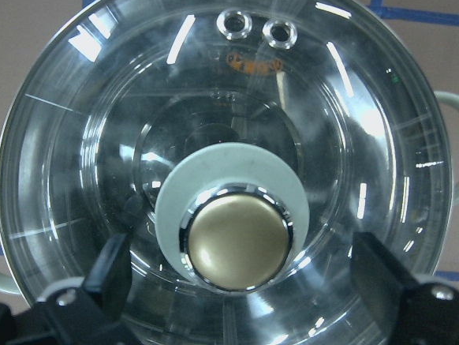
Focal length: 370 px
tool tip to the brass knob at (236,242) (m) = 0.022
